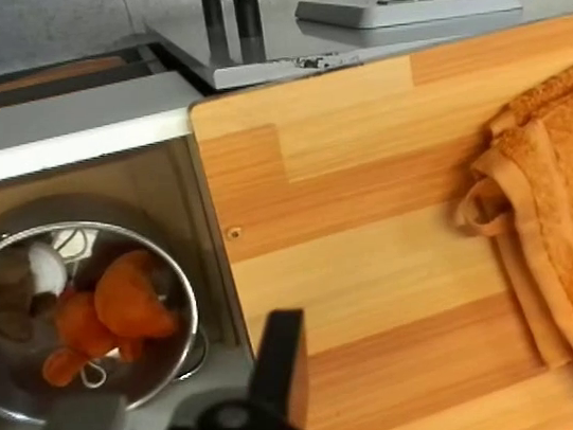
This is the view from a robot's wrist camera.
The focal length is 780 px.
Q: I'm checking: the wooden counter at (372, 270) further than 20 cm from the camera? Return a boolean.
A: true
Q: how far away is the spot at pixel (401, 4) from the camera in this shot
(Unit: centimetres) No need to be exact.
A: 47
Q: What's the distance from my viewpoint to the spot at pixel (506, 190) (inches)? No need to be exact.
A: 14
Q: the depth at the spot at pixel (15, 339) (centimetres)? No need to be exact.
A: 41
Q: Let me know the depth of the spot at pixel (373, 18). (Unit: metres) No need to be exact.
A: 0.46
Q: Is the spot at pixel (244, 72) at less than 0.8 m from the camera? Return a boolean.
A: true
